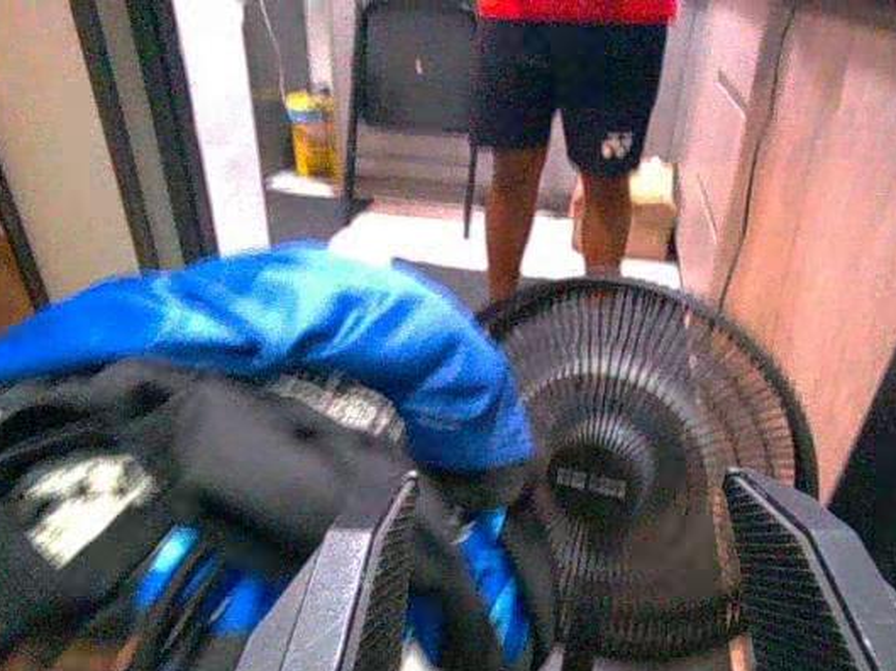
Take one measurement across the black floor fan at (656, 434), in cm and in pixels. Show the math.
True size: about 29.8 cm
Endpoints: (628, 282), (698, 651)
Size in the image = sqrt((698 - 628)^2 + (651 - 282)^2) = 376 px
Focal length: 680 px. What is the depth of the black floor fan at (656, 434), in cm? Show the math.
Depth = focal length * true size / size in the image = 680 * 29.8 / 376 = 53.9 cm
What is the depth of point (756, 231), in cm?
106.2
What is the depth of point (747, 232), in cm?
112.0
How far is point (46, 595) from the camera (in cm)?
21.7
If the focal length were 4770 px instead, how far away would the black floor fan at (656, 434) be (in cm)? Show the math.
Depth = focal length * true size / size in the image = 4770 * 29.8 / 376 = 378.0 cm
